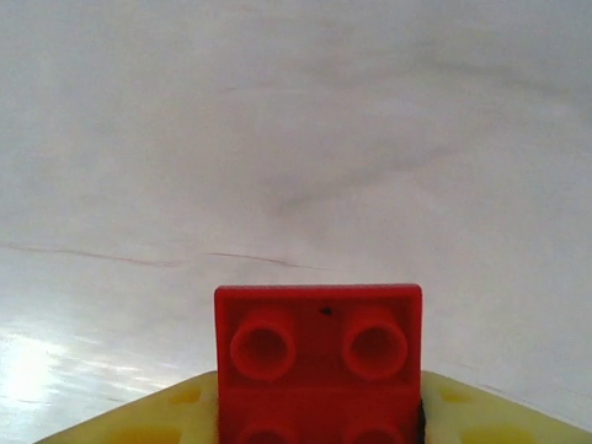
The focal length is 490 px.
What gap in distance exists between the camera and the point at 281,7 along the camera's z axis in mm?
146

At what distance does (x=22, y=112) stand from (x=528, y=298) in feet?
0.591

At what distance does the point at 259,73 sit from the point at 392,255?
7.5cm

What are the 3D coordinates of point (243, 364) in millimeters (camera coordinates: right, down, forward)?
(-8, 21, 70)

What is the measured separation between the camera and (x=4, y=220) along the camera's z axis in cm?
14.7

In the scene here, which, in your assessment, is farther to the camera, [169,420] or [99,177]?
[99,177]

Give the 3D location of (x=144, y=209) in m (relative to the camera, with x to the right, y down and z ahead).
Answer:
(-0.047, -0.004, 0.152)

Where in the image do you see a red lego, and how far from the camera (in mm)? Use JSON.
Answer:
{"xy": [319, 392], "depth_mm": 73}

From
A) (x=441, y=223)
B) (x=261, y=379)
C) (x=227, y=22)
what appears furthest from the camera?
(x=441, y=223)

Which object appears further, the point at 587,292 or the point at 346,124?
the point at 587,292

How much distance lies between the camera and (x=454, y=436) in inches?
2.60

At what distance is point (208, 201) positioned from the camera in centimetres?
15.4

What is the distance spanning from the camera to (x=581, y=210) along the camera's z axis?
17.3 centimetres

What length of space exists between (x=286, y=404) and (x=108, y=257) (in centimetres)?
10.0

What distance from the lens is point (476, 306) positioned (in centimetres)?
17.5

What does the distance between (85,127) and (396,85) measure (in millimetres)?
97

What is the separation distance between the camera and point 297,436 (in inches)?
2.87

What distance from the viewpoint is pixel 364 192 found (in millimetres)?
161
